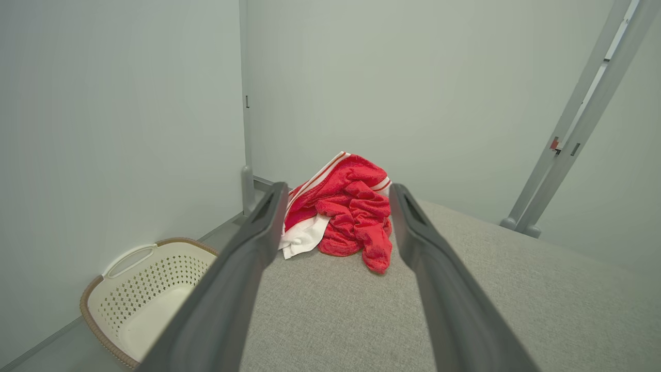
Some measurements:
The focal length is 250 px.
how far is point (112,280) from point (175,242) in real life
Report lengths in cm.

~14 centimetres

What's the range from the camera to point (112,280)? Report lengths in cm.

~51 centimetres

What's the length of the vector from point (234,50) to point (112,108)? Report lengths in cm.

~31 centimetres

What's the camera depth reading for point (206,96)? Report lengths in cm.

~59 centimetres

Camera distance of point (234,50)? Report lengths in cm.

~62 centimetres

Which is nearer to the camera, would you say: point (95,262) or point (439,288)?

point (439,288)

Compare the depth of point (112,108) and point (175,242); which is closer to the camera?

point (112,108)

